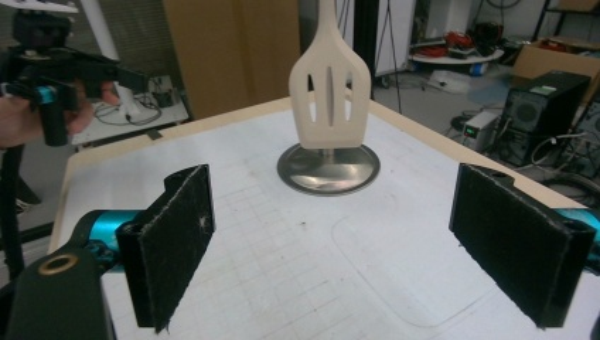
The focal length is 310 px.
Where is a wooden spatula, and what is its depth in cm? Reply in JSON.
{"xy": [330, 65], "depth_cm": 36.6}
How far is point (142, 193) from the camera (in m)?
0.423
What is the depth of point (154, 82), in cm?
214.7
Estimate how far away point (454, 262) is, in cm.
29.4
